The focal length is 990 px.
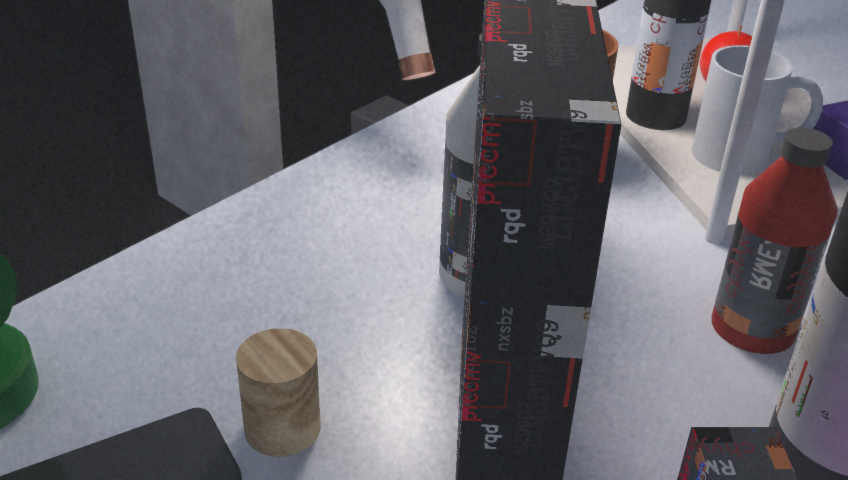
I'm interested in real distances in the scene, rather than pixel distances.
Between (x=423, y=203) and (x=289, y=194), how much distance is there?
0.119 meters

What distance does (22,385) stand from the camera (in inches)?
25.27

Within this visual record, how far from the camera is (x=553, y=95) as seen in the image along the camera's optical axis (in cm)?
42.0

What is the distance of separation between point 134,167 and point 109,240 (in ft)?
0.952

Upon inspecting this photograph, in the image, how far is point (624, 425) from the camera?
0.660m

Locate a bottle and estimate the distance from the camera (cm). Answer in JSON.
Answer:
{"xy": [777, 247], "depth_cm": 66.8}

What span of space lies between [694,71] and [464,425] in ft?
1.800

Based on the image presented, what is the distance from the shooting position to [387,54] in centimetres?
283.3

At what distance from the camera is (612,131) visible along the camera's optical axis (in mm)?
405

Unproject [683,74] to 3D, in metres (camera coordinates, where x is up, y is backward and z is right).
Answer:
(0.156, -0.928, 0.244)

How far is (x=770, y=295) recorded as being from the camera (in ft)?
2.264

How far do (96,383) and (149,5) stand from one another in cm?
137.0

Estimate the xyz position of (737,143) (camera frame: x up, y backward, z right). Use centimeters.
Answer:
(7.6, -77.3, 24.6)

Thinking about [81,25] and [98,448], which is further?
[81,25]

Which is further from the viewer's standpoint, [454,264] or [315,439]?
[454,264]

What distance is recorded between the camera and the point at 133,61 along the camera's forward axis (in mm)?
2752

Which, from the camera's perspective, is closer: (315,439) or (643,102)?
(315,439)

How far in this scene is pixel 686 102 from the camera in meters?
0.953

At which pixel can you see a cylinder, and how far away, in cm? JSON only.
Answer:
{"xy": [279, 391], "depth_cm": 59.6}
